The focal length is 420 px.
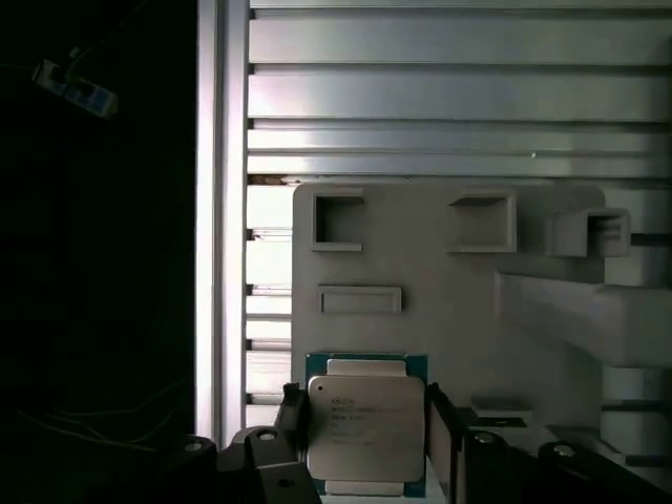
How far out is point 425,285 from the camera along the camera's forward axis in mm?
291

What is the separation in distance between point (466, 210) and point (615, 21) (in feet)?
0.556

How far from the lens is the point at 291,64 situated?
11.76 inches

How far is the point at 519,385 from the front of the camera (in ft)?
0.955

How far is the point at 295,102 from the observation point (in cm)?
29.8

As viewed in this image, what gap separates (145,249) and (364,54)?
39.26 inches

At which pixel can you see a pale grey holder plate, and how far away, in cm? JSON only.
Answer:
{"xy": [441, 284], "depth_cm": 29.0}

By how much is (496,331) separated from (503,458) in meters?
0.205

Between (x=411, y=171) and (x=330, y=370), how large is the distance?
18.5 centimetres

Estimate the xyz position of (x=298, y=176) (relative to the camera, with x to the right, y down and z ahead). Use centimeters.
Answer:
(-2.6, -6.0, 30.1)

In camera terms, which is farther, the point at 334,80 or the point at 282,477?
the point at 334,80

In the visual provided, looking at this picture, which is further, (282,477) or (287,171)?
(287,171)

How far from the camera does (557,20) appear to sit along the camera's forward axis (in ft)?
0.952

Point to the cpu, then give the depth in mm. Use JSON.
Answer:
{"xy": [365, 426], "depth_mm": 149}

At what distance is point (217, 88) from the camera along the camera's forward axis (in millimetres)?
300

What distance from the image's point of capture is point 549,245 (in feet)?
0.935

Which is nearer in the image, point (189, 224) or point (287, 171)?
point (287, 171)

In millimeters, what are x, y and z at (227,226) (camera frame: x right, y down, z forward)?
(-77, -25, 302)

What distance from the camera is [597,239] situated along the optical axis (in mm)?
269
